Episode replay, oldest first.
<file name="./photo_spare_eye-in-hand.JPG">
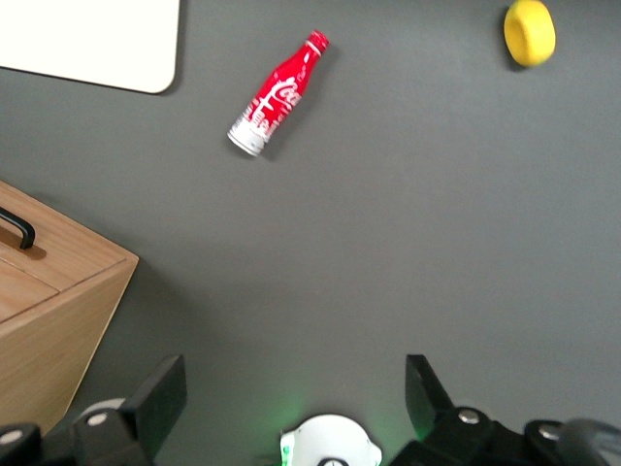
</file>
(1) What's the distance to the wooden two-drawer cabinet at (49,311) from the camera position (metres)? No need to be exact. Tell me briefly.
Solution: About 0.42m.
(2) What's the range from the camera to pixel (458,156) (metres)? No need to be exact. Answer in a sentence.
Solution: I'd estimate 0.56m.
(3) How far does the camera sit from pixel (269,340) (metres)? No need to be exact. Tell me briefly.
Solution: About 0.65m from the camera.
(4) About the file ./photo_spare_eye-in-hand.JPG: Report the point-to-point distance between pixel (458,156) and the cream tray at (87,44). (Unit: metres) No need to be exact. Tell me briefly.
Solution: Just about 0.57m.
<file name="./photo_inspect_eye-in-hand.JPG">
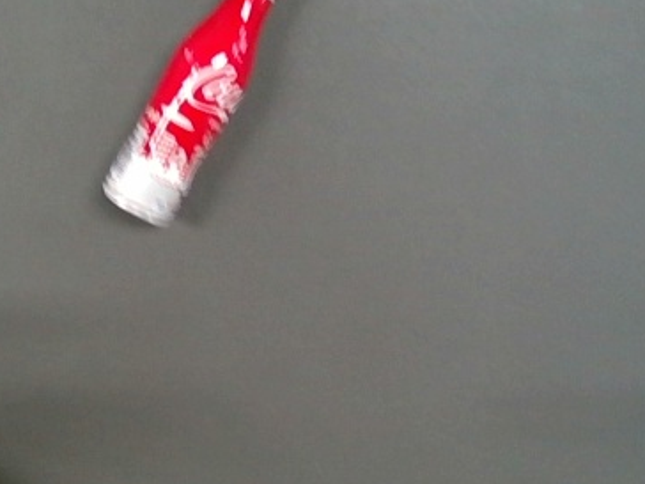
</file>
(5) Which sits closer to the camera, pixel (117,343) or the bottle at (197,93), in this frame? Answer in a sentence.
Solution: I'd say the bottle at (197,93).
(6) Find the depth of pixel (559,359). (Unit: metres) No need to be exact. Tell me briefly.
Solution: Roughly 0.57m from the viewpoint.
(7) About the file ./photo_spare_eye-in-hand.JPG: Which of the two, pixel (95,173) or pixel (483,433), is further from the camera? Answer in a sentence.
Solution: The farther one is pixel (95,173).
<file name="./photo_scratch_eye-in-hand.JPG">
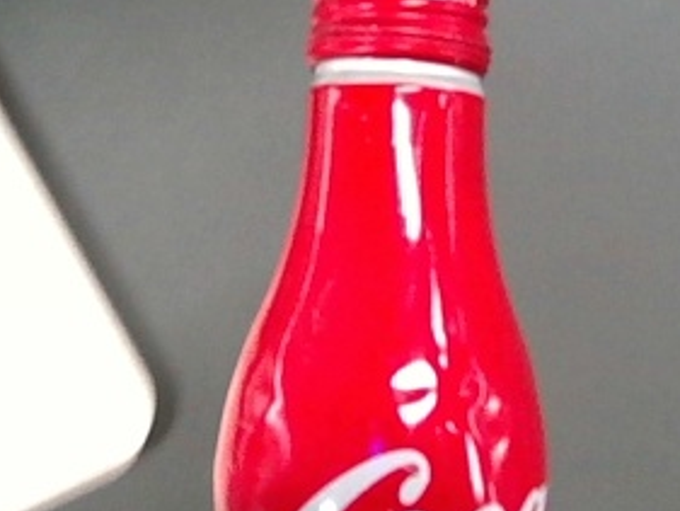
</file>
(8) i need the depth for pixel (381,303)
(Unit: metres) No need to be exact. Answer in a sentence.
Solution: It's 0.12m away.
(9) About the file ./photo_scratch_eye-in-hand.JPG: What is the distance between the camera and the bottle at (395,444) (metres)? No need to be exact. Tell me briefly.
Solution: About 0.12m from the camera.
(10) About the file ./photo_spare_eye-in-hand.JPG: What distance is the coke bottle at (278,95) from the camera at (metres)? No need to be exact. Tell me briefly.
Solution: Roughly 0.50m from the viewpoint.
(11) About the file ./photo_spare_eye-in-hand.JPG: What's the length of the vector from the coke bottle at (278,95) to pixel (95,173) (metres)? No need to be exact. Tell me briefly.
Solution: Around 0.32m.
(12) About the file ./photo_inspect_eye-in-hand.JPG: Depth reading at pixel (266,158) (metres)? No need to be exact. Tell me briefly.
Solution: Roughly 0.51m.
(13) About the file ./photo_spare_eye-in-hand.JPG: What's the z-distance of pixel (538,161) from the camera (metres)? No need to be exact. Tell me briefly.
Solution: Looks like 0.56m.
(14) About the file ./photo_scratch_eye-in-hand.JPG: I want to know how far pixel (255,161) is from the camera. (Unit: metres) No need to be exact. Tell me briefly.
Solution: About 0.45m from the camera.
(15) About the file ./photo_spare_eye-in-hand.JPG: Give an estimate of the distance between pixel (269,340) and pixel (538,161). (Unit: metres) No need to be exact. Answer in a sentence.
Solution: The distance is about 0.52m.
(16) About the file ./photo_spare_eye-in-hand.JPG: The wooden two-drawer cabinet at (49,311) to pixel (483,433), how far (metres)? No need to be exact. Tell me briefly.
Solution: About 0.47m apart.
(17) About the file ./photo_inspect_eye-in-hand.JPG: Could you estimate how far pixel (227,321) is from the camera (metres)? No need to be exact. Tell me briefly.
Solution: Somewhere near 0.53m.
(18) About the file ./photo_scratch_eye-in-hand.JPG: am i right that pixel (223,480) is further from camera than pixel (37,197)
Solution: No.
